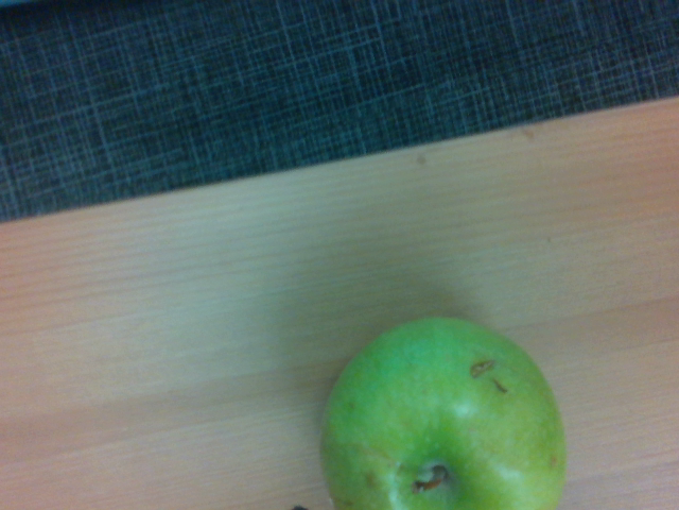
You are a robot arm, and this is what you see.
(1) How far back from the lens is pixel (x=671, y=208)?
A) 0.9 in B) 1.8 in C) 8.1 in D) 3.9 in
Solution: C)
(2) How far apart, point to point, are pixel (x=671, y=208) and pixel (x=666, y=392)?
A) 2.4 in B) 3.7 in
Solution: A)
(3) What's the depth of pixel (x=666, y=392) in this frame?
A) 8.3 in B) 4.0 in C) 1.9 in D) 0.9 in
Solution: A)
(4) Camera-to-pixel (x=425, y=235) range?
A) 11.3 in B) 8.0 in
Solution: B)
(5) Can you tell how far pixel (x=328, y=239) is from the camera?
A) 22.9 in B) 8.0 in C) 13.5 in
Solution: B)
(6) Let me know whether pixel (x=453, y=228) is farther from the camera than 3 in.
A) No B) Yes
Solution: B)
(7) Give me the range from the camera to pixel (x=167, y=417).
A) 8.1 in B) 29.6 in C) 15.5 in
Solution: A)
